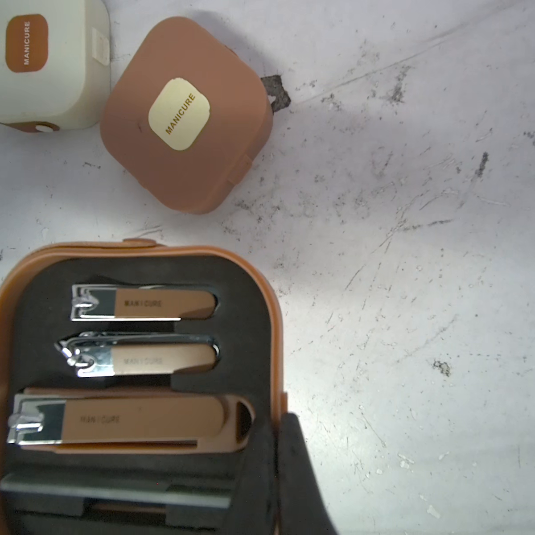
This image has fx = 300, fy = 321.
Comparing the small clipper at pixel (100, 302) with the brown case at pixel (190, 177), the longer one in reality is the brown case.
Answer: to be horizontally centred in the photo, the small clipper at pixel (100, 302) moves right.
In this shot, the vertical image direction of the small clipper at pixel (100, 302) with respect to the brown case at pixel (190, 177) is down.
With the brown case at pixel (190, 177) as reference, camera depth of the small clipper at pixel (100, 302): closer.
